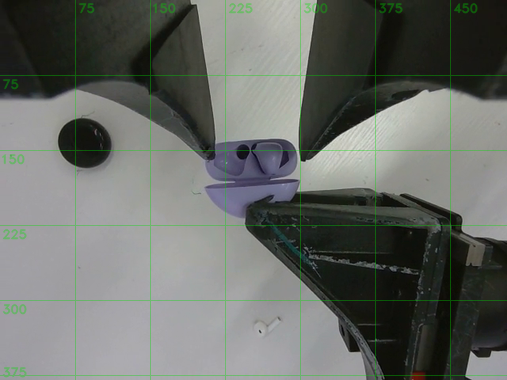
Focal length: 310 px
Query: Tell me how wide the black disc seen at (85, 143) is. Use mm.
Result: Roughly 49 millimetres
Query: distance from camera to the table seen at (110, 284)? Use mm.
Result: Roughly 341 millimetres
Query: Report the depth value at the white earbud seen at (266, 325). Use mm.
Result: Roughly 348 millimetres
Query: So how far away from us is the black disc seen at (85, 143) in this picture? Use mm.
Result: Roughly 298 millimetres
